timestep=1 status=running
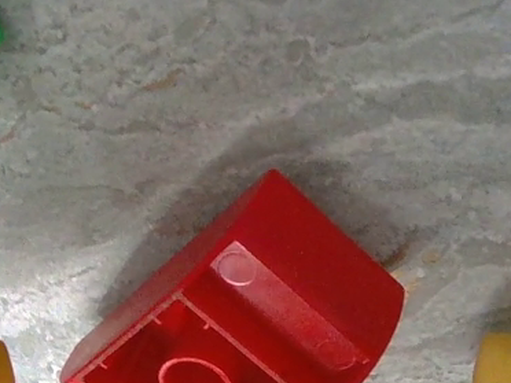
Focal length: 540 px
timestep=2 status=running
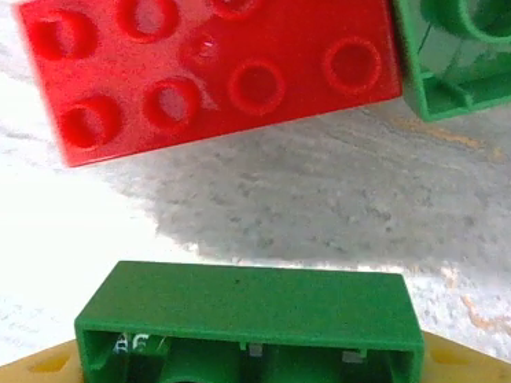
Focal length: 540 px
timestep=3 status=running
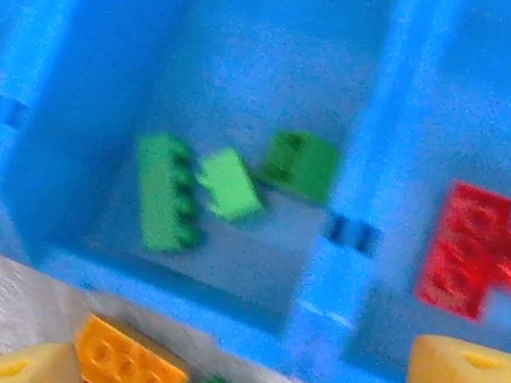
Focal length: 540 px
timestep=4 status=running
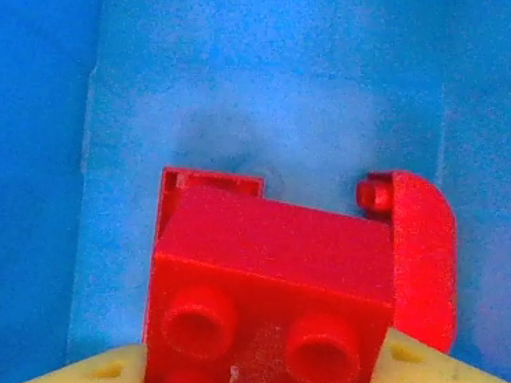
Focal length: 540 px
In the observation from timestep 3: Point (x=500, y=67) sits 31 cm from the camera.
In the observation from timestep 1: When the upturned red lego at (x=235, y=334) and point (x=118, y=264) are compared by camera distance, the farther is point (x=118, y=264).
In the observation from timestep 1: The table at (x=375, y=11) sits 8 cm from the camera.
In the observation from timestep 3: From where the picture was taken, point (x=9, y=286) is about 33 cm away.
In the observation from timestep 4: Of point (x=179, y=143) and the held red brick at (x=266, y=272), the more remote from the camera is point (x=179, y=143).
